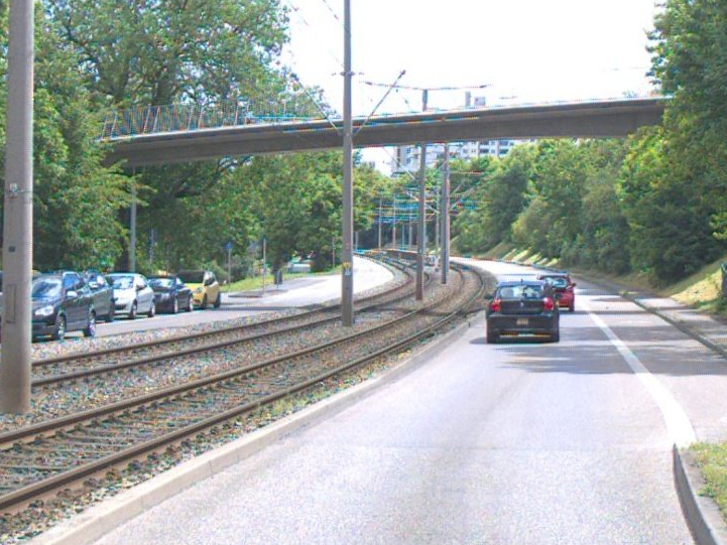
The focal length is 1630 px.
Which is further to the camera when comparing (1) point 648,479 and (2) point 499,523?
(1) point 648,479

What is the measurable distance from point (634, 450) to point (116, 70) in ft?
198

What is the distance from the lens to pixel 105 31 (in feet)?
232

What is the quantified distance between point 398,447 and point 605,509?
4.09 metres

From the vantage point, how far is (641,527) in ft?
32.7

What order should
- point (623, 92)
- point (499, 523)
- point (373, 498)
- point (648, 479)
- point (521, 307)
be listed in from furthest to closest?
point (623, 92), point (521, 307), point (648, 479), point (373, 498), point (499, 523)

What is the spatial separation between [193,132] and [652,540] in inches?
2605

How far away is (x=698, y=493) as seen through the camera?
10699 mm

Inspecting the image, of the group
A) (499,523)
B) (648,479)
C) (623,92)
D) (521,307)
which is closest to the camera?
(499,523)

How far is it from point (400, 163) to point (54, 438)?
6282cm

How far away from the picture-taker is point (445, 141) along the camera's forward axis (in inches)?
2576

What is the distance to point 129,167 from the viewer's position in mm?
71146

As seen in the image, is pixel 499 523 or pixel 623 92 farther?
pixel 623 92

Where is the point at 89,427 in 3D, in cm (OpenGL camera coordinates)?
(-296, -160, -1747)

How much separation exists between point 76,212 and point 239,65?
59.7ft

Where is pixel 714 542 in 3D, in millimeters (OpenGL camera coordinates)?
(1992, -1463, -9317)

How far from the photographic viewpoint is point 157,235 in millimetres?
68233

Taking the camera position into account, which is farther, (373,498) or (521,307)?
(521,307)

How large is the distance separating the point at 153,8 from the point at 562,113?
20.2m

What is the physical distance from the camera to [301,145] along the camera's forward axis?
66.9 m

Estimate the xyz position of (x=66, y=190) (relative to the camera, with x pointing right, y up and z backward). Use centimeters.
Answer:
(-1067, 277, -5797)

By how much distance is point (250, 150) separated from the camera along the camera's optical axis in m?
67.7

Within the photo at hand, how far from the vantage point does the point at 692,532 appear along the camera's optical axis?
31.8 feet
